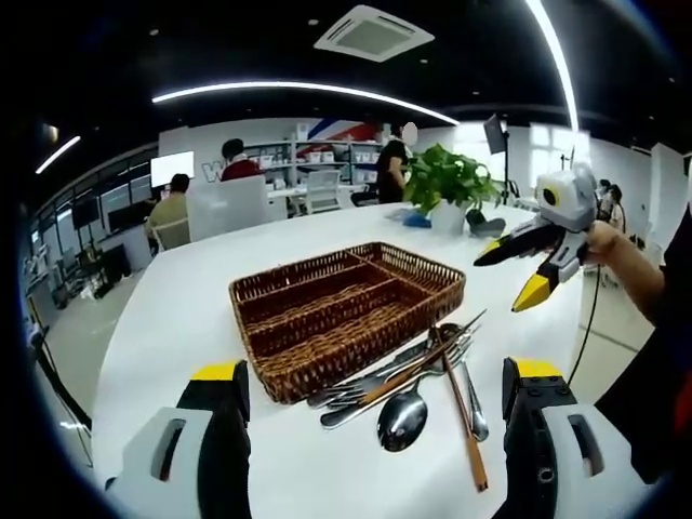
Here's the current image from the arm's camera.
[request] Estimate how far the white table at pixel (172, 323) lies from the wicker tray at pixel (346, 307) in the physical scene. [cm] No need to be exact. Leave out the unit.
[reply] 34
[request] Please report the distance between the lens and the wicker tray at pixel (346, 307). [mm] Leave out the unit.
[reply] 328
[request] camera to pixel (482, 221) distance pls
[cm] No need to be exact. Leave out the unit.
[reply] 77
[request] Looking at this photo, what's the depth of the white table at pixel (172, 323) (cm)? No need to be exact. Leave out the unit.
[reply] 31
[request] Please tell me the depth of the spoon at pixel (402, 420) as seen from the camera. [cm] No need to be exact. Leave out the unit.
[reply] 18
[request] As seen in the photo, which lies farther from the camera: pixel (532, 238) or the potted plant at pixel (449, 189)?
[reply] potted plant at pixel (449, 189)
